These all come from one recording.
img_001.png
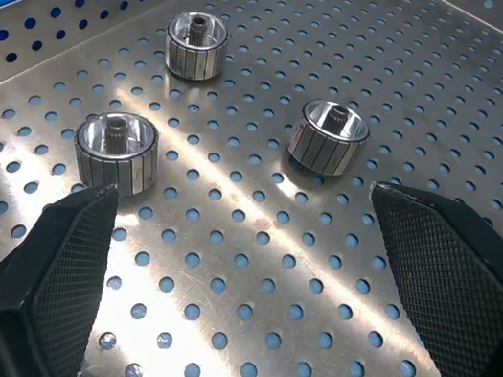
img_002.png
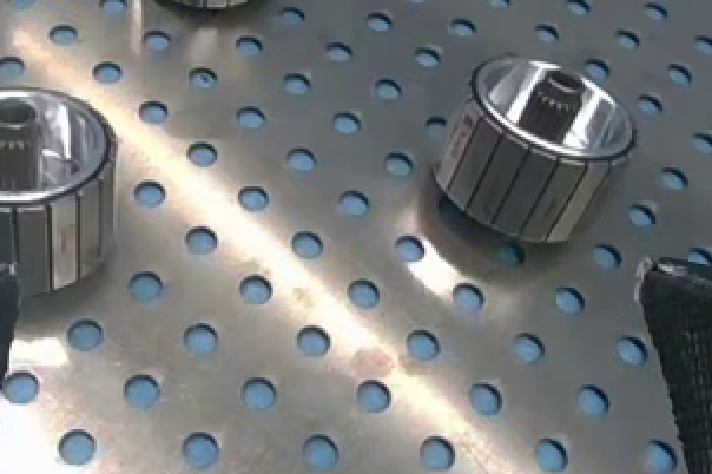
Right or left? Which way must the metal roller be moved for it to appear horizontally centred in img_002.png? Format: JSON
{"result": "left"}

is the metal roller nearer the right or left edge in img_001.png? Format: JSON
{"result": "right"}

